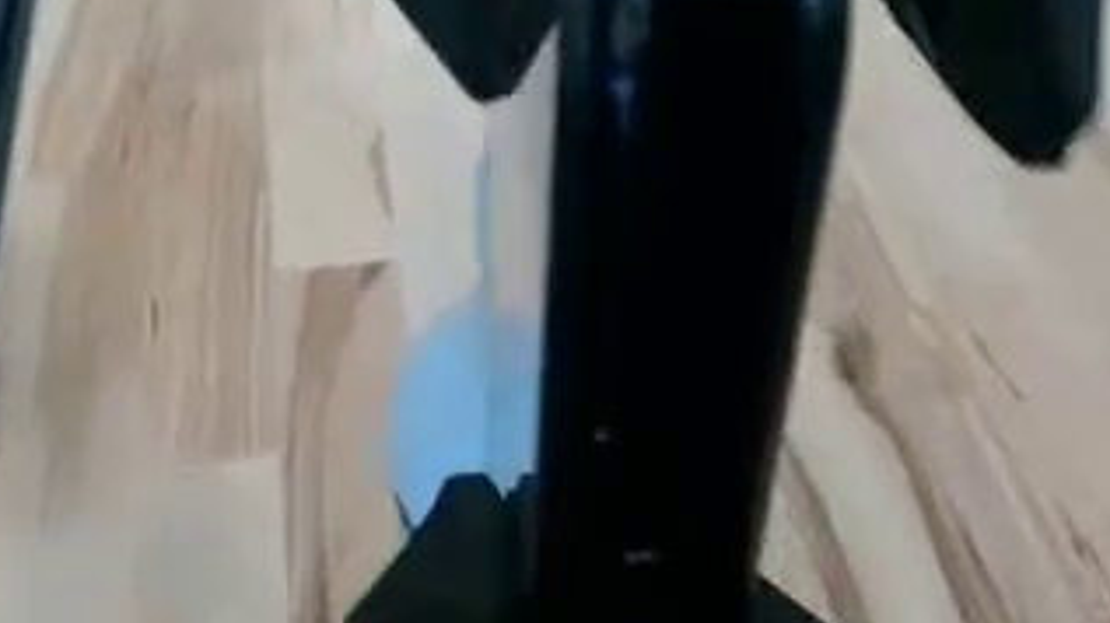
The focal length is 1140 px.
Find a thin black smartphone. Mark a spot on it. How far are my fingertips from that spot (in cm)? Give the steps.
Where the fingertips would meet: pixel (559, 526), depth ~ 10.9 cm
Thin black smartphone: pixel (684, 229), depth ~ 5.3 cm
Ahead = object depth - fingertip depth = 5.3 - 10.9 = -5.6 cm
Right of the fingertips ~ 0.0 cm
Down from the fingertips ~ -2.3 cm
Straight-line distance = sqrt(ahead**2 + right**2 + down**2) = sqrt((-5.6)**2 + 0.0**2 + (-2.3)**2) = 6.1 cm
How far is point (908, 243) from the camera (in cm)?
39.3
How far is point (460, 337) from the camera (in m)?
0.37
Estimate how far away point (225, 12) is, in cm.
48.0
